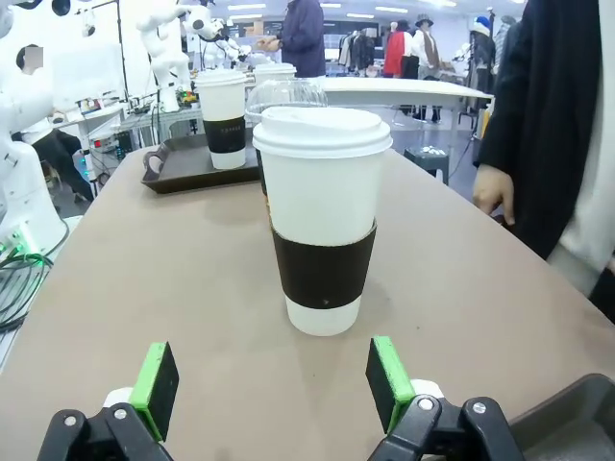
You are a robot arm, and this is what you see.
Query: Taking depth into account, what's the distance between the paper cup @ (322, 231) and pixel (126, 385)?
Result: Roughly 7.5 in
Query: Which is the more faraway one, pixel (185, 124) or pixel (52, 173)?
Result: Pixel (52, 173)
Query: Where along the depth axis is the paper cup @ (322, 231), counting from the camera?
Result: Roughly 8.5 in
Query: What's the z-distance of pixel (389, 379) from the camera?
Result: Roughly 4.0 in
